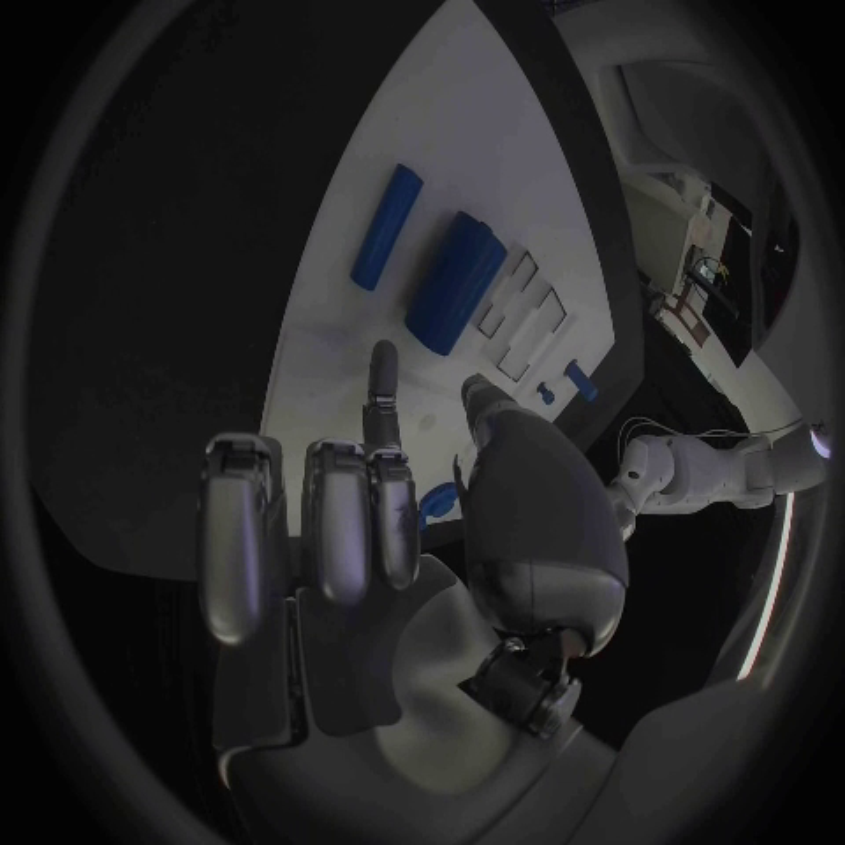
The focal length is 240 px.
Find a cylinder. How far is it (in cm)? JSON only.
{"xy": [456, 277], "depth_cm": 10.9}
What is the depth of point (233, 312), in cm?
10.0
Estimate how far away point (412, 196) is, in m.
0.090
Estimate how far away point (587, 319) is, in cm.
21.6
